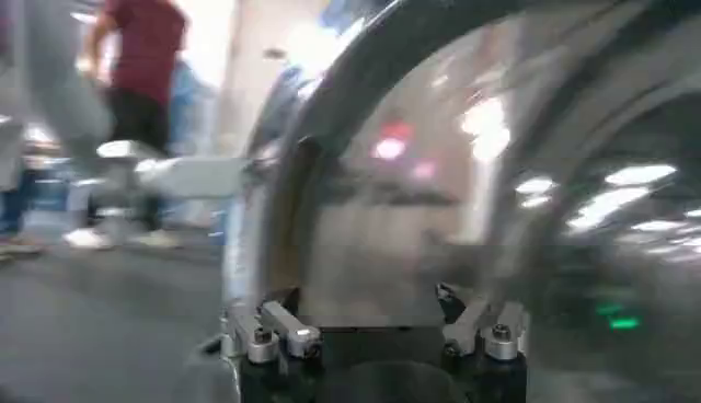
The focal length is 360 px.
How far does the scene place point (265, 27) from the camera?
2.686 m

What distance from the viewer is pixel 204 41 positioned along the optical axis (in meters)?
2.621

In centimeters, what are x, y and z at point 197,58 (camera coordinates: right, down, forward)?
(-114.4, -109.1, 262.2)

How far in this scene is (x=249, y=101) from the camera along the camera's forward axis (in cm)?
269.7

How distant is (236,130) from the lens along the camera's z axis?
268.9 centimetres

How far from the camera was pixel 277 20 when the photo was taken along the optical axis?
2698 mm

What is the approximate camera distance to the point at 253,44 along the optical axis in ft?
8.791

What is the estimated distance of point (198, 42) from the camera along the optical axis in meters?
2.614

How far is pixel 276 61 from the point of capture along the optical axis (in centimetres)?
271.4

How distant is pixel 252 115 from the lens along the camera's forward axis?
2704 millimetres
